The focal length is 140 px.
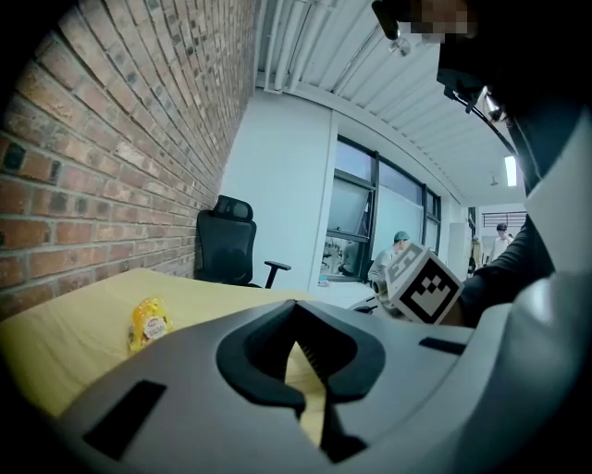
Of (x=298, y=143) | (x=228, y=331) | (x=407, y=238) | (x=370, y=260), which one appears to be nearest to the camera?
(x=228, y=331)

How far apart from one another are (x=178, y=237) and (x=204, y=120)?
68.3cm

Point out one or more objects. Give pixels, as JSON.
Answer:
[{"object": "yellow wrapper", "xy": [149, 324]}]

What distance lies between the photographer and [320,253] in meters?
1.491

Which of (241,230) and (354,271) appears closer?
(241,230)

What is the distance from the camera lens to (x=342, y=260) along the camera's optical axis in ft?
6.757

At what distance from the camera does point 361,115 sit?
5.114ft

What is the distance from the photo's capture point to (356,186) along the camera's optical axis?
2.007m

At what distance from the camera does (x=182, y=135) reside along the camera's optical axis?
1.495 feet

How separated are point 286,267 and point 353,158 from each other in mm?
2048

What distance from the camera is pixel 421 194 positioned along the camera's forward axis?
2.570 m

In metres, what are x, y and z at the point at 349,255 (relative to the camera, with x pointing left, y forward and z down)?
(-0.860, 2.083, 0.330)

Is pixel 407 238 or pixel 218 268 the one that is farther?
pixel 407 238

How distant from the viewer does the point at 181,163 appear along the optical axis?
1.728 ft

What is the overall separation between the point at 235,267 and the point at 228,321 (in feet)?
3.610

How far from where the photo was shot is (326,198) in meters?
1.508

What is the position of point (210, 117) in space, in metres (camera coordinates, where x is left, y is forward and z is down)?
(0.508, 0.623, -0.711)

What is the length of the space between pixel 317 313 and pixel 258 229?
4.227ft
